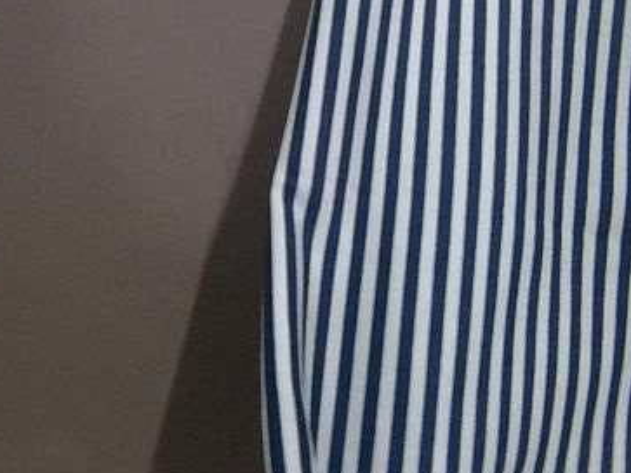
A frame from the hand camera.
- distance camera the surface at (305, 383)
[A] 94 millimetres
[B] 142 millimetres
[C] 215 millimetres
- [C] 215 millimetres
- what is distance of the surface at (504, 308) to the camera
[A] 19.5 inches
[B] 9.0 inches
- [B] 9.0 inches
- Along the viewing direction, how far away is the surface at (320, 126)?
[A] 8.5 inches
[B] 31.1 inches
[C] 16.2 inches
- [A] 8.5 inches
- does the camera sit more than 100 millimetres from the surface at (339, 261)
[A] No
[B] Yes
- [B] Yes
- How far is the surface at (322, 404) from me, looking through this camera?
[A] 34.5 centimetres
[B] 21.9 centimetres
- [B] 21.9 centimetres
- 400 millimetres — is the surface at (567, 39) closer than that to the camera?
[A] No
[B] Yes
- [B] Yes
